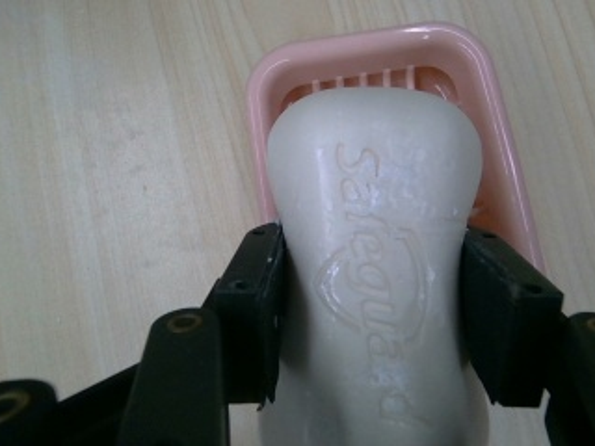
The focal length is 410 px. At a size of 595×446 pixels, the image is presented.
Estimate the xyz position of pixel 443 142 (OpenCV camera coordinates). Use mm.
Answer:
(26, -14, 71)

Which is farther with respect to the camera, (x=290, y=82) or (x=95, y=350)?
(x=95, y=350)

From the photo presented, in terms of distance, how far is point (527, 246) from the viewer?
0.122 meters

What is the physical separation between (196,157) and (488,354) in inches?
5.28

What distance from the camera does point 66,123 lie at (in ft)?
0.568

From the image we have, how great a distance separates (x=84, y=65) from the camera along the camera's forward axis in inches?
6.94

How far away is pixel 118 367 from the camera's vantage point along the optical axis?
0.520 feet

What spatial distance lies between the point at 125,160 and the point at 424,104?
0.438 ft

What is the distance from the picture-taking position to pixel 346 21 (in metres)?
0.170

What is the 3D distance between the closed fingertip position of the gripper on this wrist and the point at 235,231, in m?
0.066

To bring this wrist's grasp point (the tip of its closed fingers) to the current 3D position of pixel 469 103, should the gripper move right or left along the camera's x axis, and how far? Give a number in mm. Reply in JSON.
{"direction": "right", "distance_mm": 42}

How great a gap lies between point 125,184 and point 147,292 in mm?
44

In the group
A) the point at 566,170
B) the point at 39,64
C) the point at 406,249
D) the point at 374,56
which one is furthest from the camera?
the point at 39,64

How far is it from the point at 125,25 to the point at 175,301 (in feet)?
0.392

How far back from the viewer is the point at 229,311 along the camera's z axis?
65mm

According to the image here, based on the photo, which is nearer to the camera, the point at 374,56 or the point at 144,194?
the point at 374,56

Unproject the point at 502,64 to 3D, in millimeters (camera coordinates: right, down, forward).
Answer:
(86, -67, 163)

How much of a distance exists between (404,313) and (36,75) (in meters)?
0.186

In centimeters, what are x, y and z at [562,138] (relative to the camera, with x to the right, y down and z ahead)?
(10.9, -3.5, 15.7)

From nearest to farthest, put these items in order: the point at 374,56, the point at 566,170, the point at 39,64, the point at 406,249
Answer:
the point at 406,249 < the point at 374,56 < the point at 566,170 < the point at 39,64

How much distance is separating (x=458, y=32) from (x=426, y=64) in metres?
0.014

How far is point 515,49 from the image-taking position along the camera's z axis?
0.535 ft

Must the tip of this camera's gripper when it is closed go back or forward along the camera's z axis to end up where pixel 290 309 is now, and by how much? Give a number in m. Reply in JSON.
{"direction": "back", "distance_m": 0.036}

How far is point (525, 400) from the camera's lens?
0.207 ft

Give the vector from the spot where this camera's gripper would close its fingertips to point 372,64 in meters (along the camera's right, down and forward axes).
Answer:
(0.008, -0.060, 0.024)

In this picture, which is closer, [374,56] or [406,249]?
[406,249]

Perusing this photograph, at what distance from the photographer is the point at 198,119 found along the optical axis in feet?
0.555
